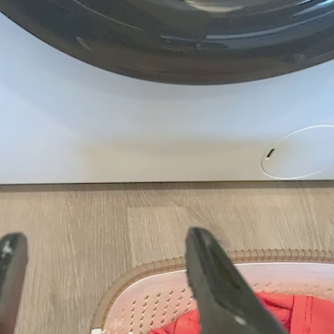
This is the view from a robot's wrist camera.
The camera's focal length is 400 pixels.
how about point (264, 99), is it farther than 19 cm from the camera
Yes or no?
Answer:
yes
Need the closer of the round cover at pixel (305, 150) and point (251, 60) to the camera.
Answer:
Point (251, 60) is in front.
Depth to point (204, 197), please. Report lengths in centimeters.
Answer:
The camera is 59.8 cm from point (204, 197).
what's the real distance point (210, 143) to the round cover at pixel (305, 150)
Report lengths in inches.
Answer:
Around 5.1 in.
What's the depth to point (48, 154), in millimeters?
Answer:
I'd estimate 488 mm.
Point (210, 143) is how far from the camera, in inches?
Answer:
Depth: 20.0 in.
